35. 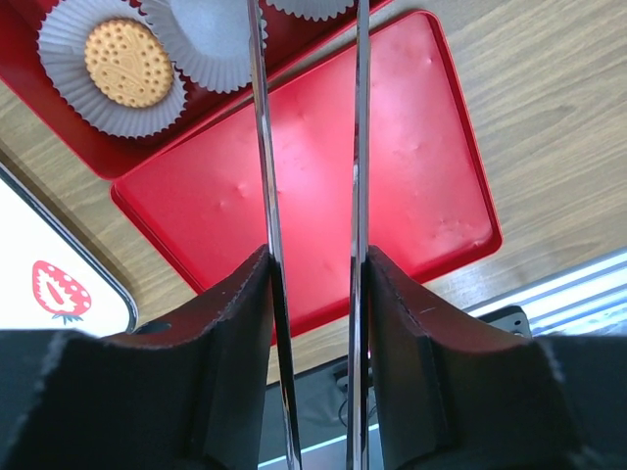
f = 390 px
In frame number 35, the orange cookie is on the left.
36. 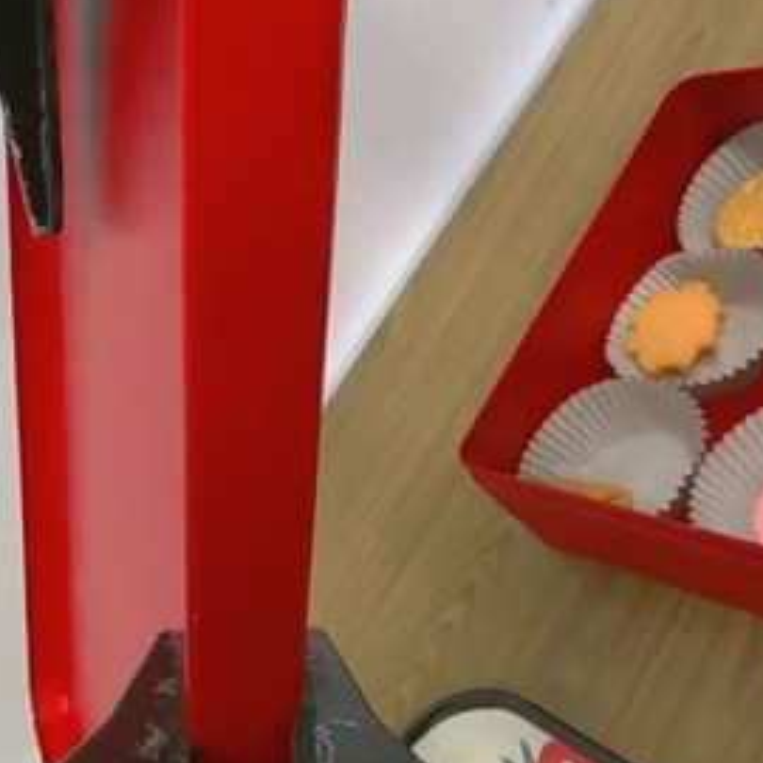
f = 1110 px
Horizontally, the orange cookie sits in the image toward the right.
